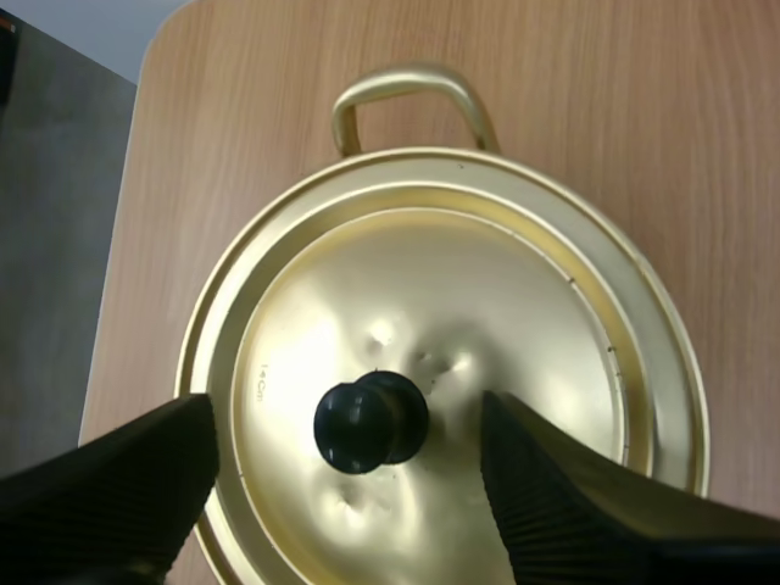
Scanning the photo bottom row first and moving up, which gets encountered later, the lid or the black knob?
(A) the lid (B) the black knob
A
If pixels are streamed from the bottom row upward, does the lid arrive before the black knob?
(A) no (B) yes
A
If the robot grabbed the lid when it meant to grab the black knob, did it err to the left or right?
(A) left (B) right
B
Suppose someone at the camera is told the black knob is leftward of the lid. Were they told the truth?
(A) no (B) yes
B
